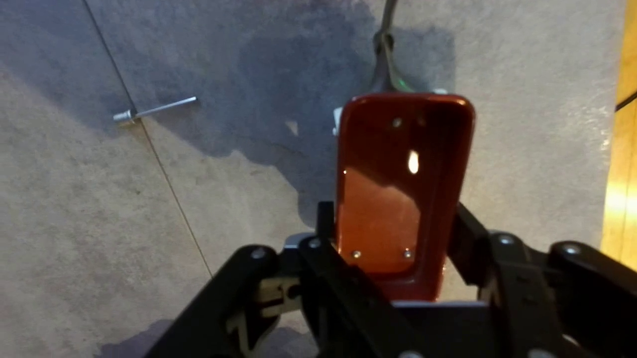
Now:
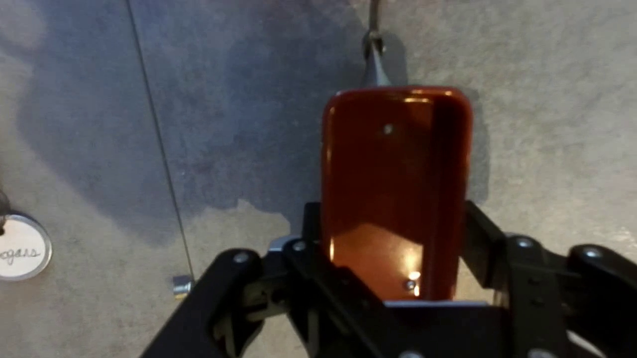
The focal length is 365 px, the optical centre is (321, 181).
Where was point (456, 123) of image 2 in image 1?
moved
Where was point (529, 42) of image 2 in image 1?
out of view
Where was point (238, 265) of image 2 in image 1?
on the gripper
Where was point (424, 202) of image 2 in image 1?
moved
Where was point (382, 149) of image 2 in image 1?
moved
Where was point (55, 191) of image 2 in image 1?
out of view
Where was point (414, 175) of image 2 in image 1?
moved
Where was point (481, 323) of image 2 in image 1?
on the gripper
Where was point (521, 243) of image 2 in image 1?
on the gripper
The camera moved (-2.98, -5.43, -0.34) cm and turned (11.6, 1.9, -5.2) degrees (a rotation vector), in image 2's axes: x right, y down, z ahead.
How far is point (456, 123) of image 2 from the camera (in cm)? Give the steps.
Same point in image 1: it moved, so can't triangulate
Depth ≈ 13.3 cm
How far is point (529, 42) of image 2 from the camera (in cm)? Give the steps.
Same point in image 1: out of view, so can't triangulate
Depth ≈ 15.5 cm
